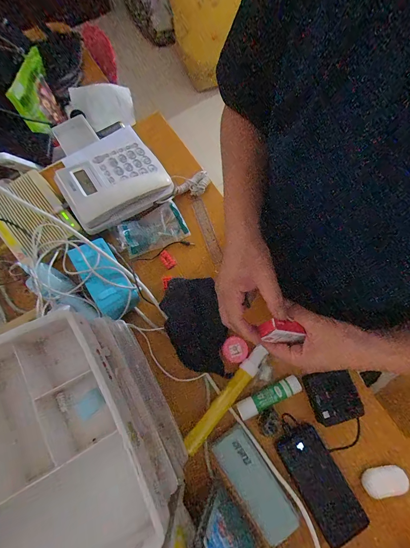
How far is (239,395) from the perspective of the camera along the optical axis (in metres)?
0.445

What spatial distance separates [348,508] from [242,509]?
17.0cm

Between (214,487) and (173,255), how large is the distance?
0.388 meters

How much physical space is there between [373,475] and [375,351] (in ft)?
0.969

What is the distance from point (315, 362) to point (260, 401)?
7.25 inches

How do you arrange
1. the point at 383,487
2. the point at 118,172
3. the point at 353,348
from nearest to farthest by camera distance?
the point at 353,348 < the point at 383,487 < the point at 118,172

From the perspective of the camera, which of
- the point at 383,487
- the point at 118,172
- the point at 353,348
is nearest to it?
the point at 353,348

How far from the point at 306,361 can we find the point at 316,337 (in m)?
0.030

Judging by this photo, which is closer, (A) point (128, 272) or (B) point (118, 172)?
(A) point (128, 272)

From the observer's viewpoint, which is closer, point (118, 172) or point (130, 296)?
point (130, 296)

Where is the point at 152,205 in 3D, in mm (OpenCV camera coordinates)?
(-108, -141, 537)

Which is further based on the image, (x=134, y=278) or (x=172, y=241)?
(x=172, y=241)

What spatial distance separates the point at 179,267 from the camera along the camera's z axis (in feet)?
1.736

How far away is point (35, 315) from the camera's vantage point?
0.457 meters

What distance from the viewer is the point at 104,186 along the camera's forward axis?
51.7 centimetres

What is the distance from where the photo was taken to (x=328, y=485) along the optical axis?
1.369 feet

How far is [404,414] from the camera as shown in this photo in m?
0.748

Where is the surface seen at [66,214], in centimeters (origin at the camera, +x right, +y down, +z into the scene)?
(-26.9, -11.6, 50.9)

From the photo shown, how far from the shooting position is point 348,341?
0.954 ft

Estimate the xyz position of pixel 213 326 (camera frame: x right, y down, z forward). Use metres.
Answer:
(0.015, 0.096, 0.475)

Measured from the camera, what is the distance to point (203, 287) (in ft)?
1.600

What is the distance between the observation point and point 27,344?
27.6 centimetres

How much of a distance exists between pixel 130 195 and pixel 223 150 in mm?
259
